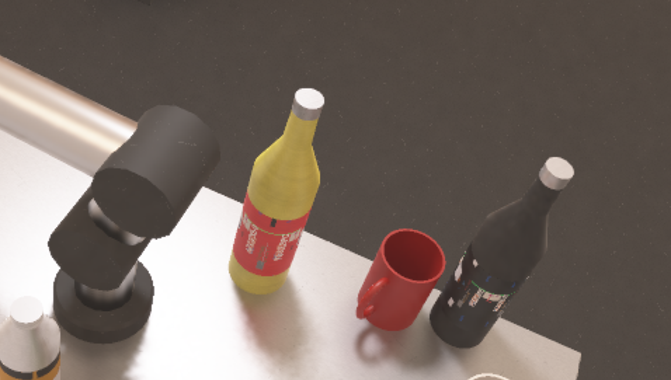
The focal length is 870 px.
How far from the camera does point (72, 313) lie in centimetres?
95.5

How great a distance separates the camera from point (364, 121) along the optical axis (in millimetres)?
2697

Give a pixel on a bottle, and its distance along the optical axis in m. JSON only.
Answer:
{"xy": [28, 358], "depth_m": 0.818}

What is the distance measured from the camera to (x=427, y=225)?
8.134ft

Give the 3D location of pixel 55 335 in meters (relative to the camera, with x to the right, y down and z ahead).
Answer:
(-0.274, 0.143, 0.838)

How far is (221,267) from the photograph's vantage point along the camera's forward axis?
1.09 metres

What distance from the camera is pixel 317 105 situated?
87.6cm

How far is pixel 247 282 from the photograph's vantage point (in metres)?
1.06

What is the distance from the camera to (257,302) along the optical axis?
1068 millimetres

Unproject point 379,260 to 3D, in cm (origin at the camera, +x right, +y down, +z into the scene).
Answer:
(5.2, 8.3, 103.1)

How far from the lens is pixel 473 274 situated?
3.301 ft
